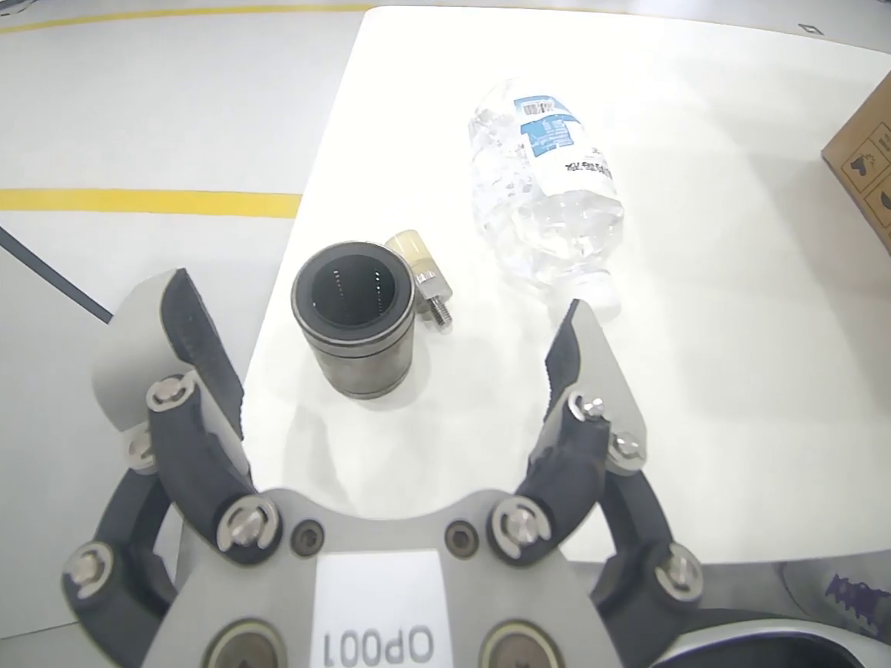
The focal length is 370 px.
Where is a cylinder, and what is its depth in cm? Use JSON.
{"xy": [355, 289], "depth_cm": 17.1}
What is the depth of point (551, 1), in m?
2.004
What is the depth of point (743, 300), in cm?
22.4
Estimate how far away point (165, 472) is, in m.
0.068
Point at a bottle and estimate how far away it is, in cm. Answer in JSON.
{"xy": [546, 205], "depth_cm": 20.7}
